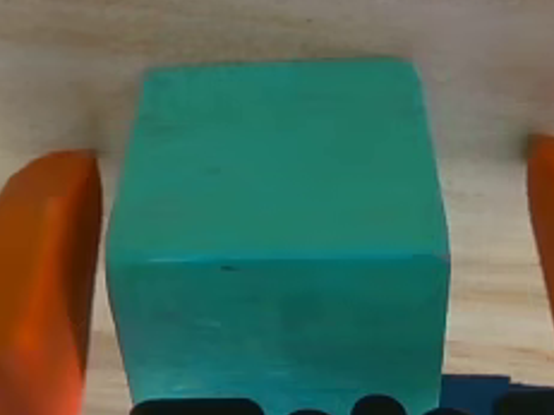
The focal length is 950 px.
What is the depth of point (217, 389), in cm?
11.9
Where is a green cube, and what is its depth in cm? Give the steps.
Position in the image: (277, 253)
Edges: (109, 243), (447, 243)
Span in the image = 447 - 109 = 338 px
Real span: about 3.9 cm
Distance = focal length * real span / span in the image = 950 * 3.9 / 338 = 11.0 cm
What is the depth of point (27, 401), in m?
0.104
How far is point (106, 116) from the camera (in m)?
0.147
